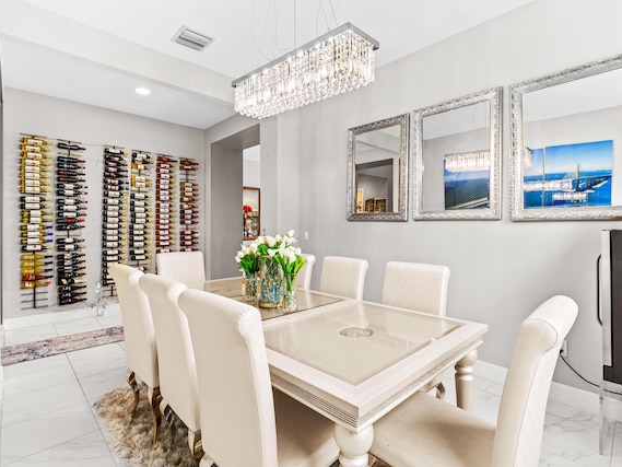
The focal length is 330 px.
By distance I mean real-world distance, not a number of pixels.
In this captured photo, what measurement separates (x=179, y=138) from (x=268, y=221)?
2447mm

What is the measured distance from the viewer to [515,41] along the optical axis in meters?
2.52

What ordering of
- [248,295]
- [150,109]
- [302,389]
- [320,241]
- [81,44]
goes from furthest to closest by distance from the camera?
[150,109], [320,241], [81,44], [248,295], [302,389]

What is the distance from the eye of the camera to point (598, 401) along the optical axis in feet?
7.12

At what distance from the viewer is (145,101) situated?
449 centimetres

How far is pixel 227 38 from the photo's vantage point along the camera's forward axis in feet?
9.78

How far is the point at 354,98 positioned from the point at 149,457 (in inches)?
138

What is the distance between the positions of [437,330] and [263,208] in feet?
10.5

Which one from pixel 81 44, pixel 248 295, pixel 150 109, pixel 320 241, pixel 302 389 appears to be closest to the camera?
pixel 302 389

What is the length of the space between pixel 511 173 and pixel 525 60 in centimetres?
82

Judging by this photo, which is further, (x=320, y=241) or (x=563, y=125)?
(x=320, y=241)

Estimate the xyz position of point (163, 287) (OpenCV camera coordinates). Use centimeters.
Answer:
(-64, 23, 145)

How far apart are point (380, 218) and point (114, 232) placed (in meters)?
3.80

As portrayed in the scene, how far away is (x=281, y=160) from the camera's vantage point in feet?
13.6

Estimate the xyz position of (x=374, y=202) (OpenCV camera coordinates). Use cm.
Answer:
(65, -32, 345)

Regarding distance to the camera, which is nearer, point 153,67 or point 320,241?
point 153,67

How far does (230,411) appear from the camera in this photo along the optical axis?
1125 millimetres

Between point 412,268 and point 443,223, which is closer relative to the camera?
point 412,268

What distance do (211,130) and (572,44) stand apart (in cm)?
484

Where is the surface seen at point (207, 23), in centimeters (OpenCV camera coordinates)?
(-86, -174, 277)

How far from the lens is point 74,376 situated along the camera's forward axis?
108 inches

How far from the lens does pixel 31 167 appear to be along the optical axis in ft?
13.5

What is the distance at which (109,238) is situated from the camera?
15.5 feet
